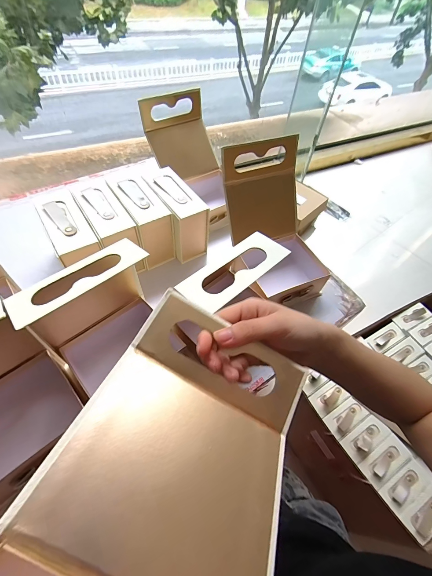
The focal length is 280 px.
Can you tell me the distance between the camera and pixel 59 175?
1572 millimetres

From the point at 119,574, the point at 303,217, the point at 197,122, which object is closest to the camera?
the point at 119,574

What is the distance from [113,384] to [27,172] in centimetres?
186.6

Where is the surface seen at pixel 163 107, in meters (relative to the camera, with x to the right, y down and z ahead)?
(-0.104, -0.360, 0.548)

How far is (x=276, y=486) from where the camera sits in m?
0.183

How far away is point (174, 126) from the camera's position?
58.2cm

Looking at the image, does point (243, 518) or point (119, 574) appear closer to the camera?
point (119, 574)

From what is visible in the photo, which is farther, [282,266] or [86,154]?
[86,154]

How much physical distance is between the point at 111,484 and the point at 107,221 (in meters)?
0.373

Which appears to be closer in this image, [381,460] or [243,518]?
[243,518]

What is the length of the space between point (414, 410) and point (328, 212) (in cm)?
169.3

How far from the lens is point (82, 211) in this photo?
445mm

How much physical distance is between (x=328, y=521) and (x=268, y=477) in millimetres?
407

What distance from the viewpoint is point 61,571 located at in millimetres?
127

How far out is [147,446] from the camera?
17.4 centimetres

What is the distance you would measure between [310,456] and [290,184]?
0.813 meters

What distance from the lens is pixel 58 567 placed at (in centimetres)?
12.7

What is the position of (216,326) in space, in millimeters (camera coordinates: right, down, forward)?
(1, 32, 231)

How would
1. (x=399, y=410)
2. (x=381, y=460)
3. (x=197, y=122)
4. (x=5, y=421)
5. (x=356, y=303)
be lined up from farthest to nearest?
1. (x=381, y=460)
2. (x=197, y=122)
3. (x=356, y=303)
4. (x=5, y=421)
5. (x=399, y=410)

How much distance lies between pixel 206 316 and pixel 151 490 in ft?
0.398

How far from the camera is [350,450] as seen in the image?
2.302 feet

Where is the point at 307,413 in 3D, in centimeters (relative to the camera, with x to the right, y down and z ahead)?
(25.1, 34.4, 75.3)

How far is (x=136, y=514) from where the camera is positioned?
15.4 cm
